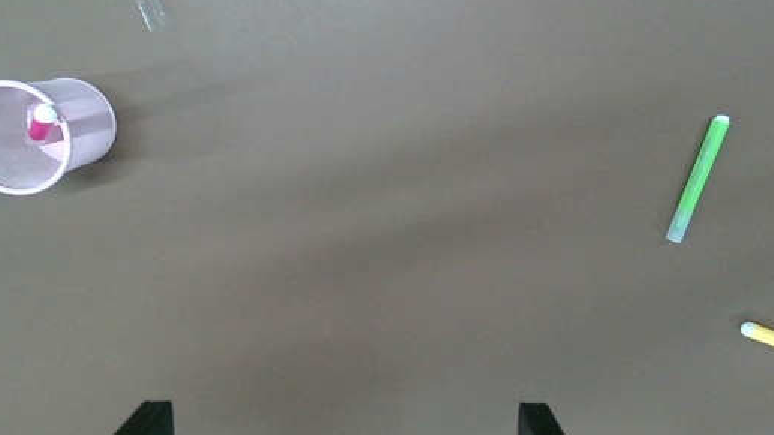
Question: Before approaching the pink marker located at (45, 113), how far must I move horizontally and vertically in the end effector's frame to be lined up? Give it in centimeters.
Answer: Left by 25.9cm, then up by 10.0cm.

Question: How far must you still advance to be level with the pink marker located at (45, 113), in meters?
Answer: 0.302m.

